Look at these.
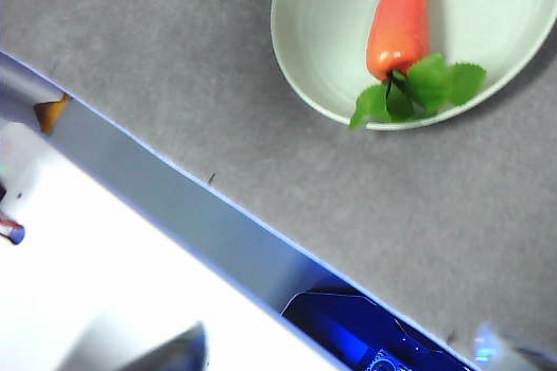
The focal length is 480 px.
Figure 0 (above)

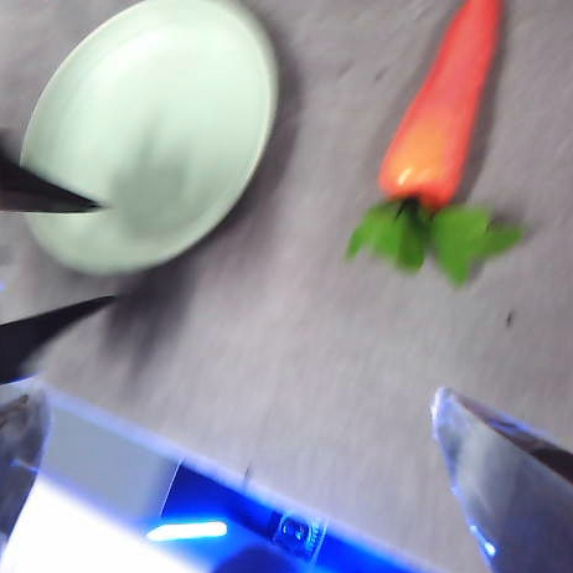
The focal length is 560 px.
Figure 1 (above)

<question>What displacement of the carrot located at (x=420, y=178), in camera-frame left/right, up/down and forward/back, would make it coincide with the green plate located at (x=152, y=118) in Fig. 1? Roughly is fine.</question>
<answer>left 16 cm / up 7 cm / forward 13 cm</answer>
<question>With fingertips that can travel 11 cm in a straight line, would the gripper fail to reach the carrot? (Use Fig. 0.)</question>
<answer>yes</answer>
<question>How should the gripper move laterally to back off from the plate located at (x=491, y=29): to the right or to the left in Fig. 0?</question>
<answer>left</answer>
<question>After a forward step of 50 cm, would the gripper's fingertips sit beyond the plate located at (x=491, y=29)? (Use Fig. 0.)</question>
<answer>yes</answer>
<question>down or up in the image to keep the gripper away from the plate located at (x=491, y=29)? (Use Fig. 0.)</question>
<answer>down</answer>
